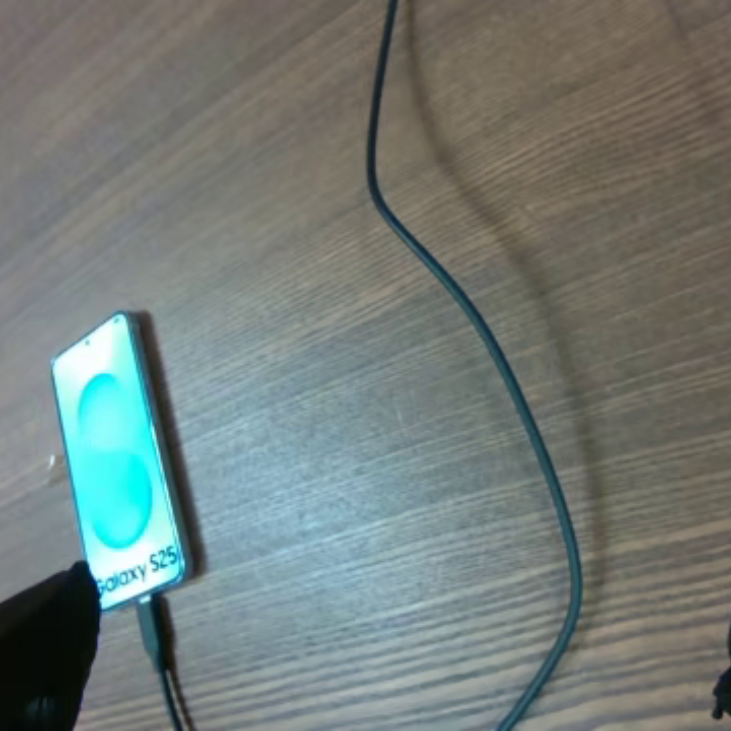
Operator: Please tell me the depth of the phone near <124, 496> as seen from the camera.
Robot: From where the picture was taken, the phone near <124, 496> is about 32.8 cm away.
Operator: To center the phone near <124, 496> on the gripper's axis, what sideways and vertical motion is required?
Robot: In the gripper frame, pointing the fingers straight at the phone near <124, 496> calls for a shift of 14.6 cm to the left and 12.5 cm down.
